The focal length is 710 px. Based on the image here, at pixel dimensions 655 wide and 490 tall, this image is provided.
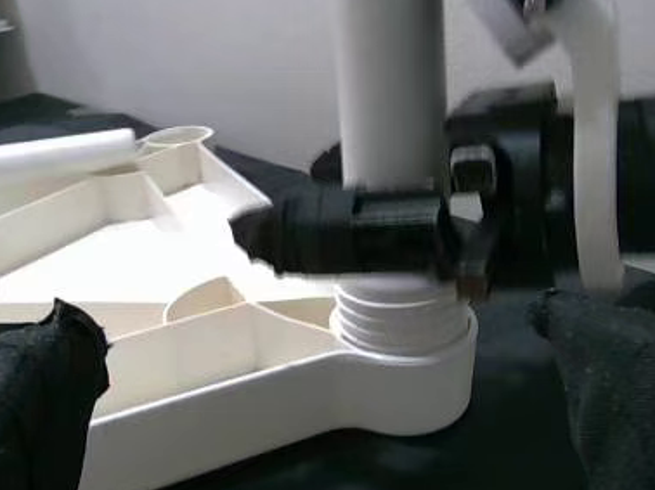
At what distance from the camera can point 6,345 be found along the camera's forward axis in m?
0.08

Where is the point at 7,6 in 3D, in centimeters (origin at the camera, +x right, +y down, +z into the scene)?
(-45.1, -33.8, 96.5)

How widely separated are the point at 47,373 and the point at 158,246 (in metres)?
0.37

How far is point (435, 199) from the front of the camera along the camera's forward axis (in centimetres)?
21.6

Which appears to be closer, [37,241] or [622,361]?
[622,361]

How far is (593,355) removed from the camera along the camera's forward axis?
0.296 feet

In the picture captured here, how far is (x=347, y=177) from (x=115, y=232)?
0.869 feet

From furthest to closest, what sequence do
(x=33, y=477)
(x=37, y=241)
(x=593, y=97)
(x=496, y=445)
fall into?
1. (x=37, y=241)
2. (x=496, y=445)
3. (x=593, y=97)
4. (x=33, y=477)

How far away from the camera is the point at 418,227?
0.21 metres

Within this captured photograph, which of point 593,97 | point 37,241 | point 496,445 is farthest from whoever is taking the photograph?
point 37,241

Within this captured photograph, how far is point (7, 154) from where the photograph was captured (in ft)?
1.55

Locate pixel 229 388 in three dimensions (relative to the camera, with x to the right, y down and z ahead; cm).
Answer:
(-3.4, 4.9, 23.8)

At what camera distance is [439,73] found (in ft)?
0.76

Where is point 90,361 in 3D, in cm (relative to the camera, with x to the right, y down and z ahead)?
(-3.4, 1.7, 9.8)

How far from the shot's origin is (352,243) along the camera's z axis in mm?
220

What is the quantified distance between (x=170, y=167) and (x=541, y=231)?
1.211 feet

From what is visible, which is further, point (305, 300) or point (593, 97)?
point (305, 300)

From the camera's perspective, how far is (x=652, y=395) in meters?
0.08

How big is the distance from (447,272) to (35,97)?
3.157 ft

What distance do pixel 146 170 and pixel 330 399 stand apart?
305mm

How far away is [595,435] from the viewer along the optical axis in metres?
0.09

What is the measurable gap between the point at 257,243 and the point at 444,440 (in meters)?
0.11

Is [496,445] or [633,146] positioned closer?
[633,146]
